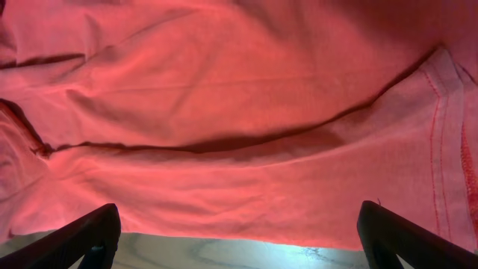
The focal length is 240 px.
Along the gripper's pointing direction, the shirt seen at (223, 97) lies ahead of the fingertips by 5.9 in.
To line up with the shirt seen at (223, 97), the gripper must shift left.
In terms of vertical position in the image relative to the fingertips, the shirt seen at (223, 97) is further up.
